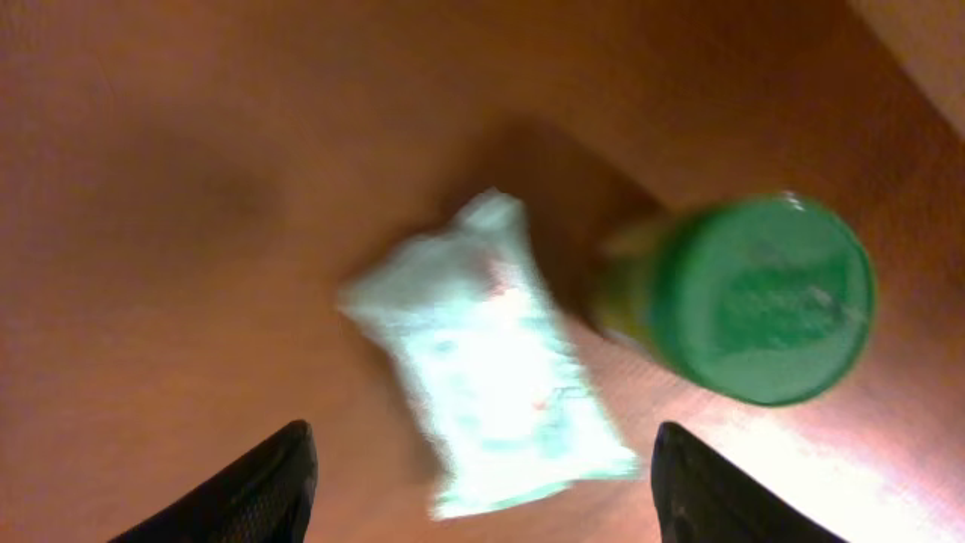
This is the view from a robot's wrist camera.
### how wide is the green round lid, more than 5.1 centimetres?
yes

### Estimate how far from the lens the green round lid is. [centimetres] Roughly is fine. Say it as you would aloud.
fourteen centimetres

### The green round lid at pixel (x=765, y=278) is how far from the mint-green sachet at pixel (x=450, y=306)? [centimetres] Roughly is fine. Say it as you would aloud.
eleven centimetres

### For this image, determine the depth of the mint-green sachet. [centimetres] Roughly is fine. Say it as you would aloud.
nineteen centimetres

